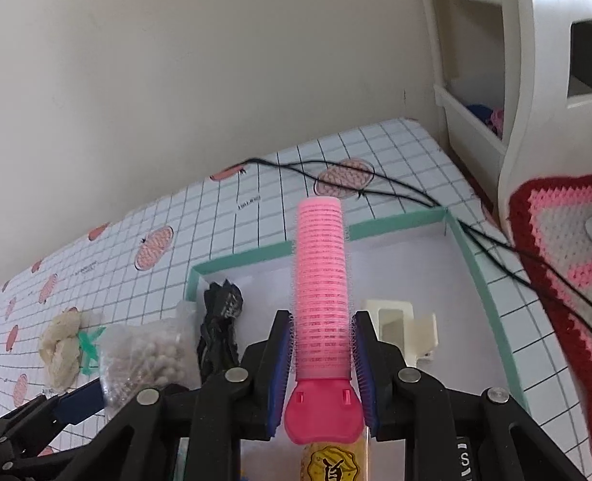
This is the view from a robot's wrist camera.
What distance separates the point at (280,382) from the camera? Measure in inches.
3.3
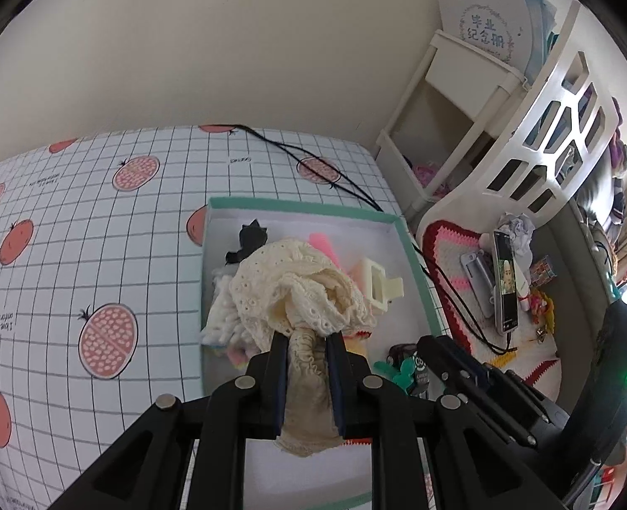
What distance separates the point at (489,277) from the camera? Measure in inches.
13.5
